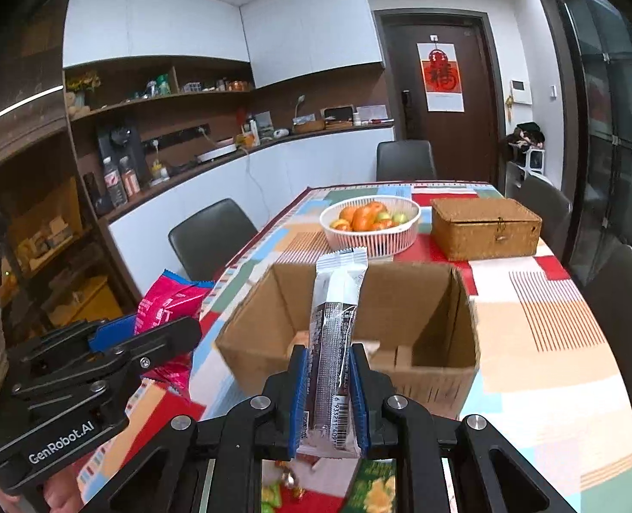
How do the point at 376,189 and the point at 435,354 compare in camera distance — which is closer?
the point at 435,354

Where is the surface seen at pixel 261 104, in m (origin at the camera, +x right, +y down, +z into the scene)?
(-0.511, -1.418, 2.126)

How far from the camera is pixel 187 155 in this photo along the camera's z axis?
1603 mm

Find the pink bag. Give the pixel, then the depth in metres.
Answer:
(169, 303), 0.124 metres

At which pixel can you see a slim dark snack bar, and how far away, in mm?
(334, 341), 109 mm

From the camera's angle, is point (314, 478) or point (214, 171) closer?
point (314, 478)

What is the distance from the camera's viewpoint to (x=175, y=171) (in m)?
1.399

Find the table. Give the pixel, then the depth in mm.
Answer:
(538, 371), 245 mm

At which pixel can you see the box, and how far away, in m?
(410, 311), 0.308 m

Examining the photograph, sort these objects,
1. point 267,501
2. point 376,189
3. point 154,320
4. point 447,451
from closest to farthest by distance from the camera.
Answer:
point 447,451 < point 154,320 < point 267,501 < point 376,189

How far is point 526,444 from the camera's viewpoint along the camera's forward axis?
0.559ft

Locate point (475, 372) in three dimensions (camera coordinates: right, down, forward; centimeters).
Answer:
(11.1, 7.9, 14.6)

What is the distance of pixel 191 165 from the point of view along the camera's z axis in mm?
1463

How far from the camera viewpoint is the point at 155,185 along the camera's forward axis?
1125 millimetres

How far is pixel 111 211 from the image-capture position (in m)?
0.811

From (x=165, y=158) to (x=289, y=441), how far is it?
5.955 feet

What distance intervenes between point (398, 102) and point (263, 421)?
237.1cm

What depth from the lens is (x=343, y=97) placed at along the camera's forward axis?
75.44 inches

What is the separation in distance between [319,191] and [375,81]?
52.93 inches

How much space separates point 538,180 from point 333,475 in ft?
3.245

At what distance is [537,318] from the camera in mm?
324

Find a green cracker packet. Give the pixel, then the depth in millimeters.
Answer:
(373, 492), 173 millimeters
